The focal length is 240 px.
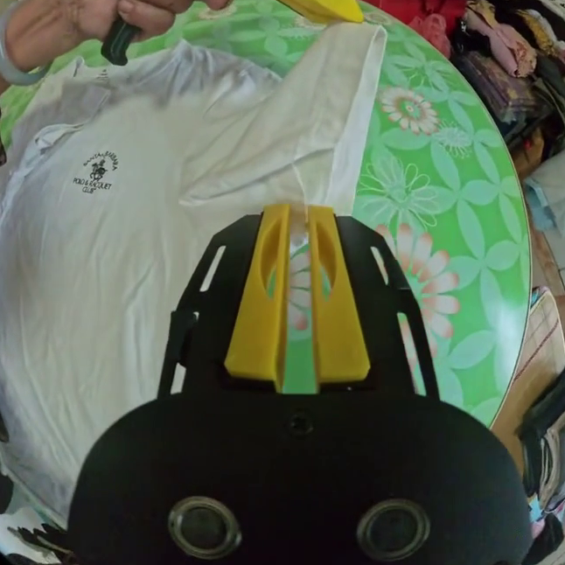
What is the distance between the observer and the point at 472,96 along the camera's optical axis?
0.234 m

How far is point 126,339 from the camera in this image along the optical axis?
20.0cm

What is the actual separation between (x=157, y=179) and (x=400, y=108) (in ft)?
0.975

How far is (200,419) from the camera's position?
0.170 ft

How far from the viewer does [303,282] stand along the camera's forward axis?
20.8 cm

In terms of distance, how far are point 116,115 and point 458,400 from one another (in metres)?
0.511

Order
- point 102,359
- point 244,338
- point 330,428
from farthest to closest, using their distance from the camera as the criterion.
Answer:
point 102,359 > point 244,338 > point 330,428

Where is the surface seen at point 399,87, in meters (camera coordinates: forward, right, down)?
(0.232, 0.155, -0.255)

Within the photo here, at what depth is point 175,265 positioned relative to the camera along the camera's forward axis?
0.207 m

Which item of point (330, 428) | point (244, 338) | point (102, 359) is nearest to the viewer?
point (330, 428)

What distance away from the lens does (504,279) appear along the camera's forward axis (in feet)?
0.668

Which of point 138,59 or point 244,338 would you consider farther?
point 138,59

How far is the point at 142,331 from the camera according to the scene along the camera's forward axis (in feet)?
0.658

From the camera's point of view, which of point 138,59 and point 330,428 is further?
point 138,59

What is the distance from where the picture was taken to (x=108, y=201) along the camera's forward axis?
0.684ft

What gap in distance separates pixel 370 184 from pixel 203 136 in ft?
0.599

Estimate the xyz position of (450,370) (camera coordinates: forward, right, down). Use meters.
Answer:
(0.195, 0.158, 0.091)

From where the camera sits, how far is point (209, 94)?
227 millimetres

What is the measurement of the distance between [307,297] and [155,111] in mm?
278

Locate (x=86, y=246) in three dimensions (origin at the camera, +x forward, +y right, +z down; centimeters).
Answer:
(19.5, -19.4, -2.7)

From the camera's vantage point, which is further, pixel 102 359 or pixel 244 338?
pixel 102 359

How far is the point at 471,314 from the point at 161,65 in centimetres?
50.4

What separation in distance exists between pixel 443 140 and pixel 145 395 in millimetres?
425
